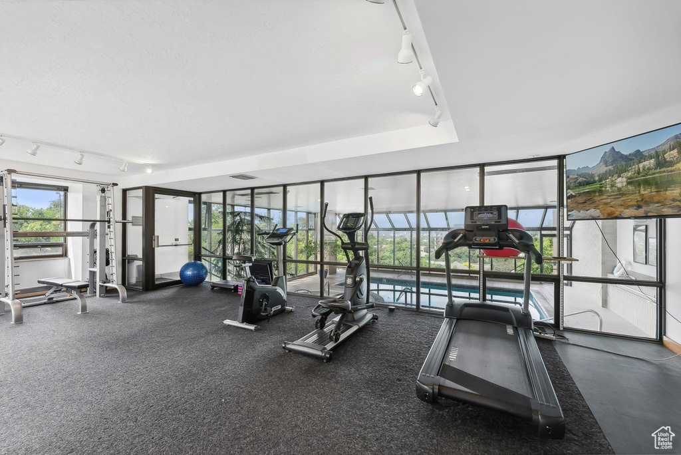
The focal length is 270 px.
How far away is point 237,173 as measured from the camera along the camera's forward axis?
16.0ft

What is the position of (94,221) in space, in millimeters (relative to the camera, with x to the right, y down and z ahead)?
(-4415, -113, 4918)

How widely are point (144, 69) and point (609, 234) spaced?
210 inches

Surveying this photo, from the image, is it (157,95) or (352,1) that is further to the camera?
(157,95)

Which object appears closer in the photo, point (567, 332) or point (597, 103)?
point (597, 103)

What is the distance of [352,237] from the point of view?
3.94 m

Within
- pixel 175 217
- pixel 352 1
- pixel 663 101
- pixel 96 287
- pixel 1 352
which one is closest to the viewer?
pixel 352 1

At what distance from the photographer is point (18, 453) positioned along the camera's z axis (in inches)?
65.2

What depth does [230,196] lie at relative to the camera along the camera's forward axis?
674 cm

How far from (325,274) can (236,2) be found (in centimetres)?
467

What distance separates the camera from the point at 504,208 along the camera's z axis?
2803 mm

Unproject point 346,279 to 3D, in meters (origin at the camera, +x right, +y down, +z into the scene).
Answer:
(0.08, 0.73, 3.84)

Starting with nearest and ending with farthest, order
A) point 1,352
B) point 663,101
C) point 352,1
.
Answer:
point 352,1 → point 663,101 → point 1,352

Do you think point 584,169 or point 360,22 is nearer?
point 360,22

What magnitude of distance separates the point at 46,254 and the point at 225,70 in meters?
6.91

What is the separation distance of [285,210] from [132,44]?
13.9ft

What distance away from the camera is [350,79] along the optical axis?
229cm

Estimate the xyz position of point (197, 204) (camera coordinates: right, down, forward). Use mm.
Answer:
(-3677, -591, 7074)

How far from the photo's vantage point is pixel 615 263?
3.47 m

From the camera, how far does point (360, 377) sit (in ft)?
8.28

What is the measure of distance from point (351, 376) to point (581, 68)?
289cm

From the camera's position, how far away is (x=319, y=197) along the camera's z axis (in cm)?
573

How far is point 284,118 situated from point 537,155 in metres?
3.41
